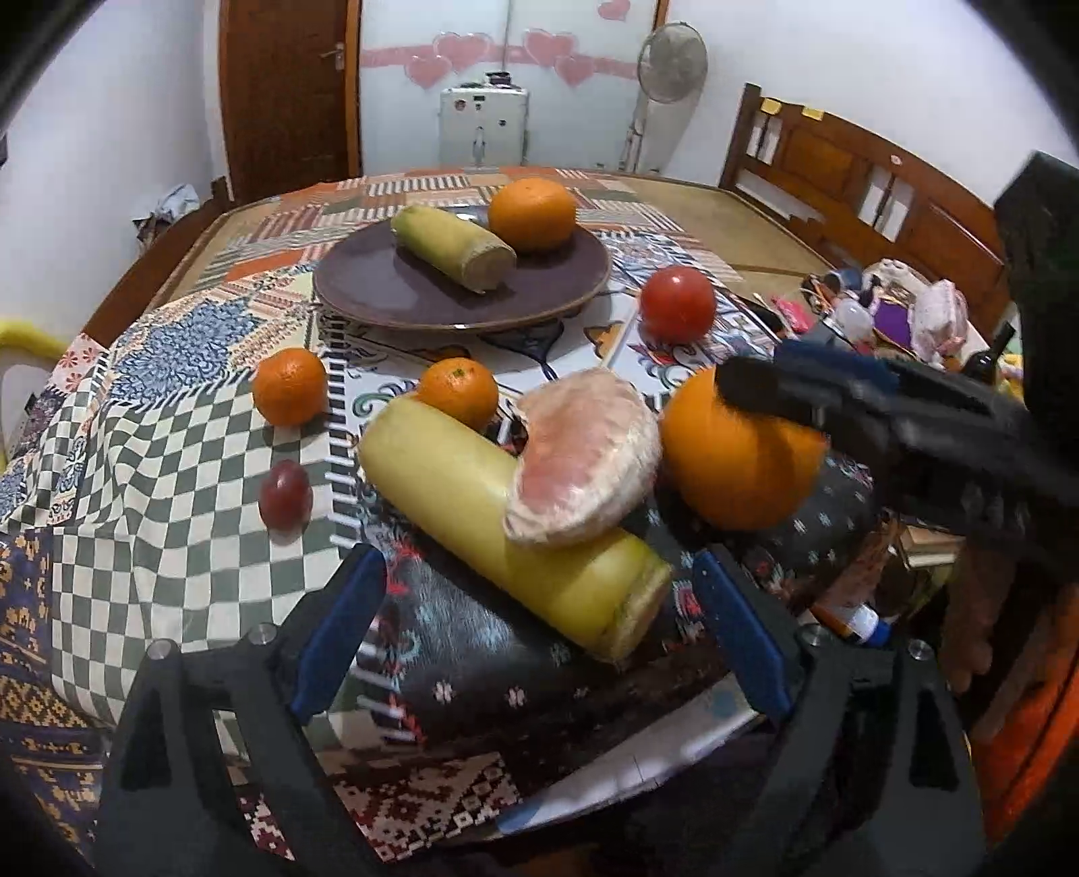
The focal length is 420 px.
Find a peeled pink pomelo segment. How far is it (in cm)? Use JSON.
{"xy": [590, 458], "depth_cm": 11.2}
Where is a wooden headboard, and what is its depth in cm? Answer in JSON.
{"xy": [856, 196], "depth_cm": 86.0}
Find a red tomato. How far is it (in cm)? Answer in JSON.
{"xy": [676, 297], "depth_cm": 21.3}
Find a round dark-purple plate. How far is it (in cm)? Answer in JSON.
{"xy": [369, 278], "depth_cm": 24.1}
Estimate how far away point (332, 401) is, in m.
0.184
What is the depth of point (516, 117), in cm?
134.5
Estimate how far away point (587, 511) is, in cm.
9.9
